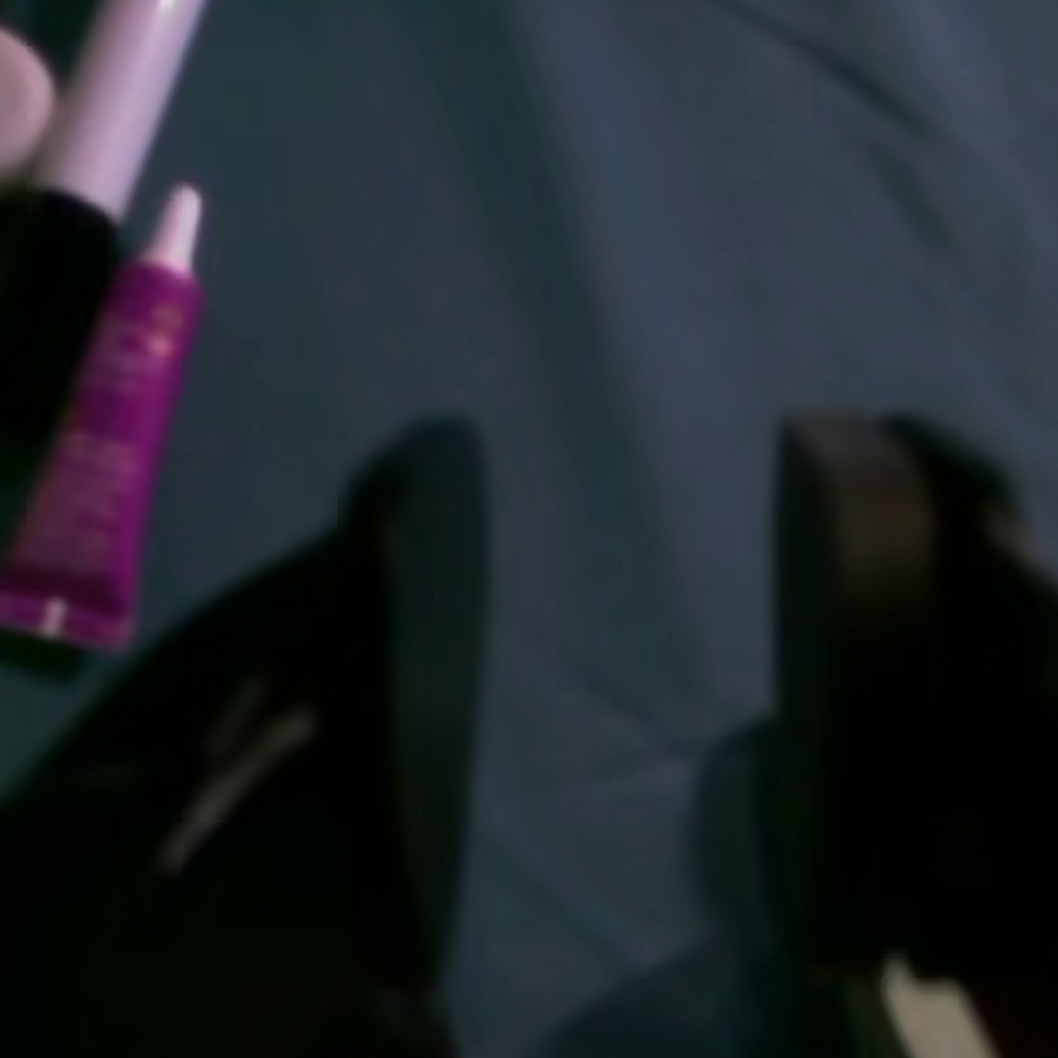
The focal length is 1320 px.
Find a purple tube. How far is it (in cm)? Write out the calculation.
Position in the image: (71, 576)
Edge pixels: (50, 640), (131, 265)
Apparent size = sqrt((131 - 50)^2 + (640 - 265)^2) = 384 px
True size ≈ 6.8 cm
Depth = focal length * true size / apparent size = 1320 * 6.8 / 384 = 23.4 cm
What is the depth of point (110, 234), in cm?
23.8
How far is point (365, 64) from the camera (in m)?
0.268
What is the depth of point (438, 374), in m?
0.254
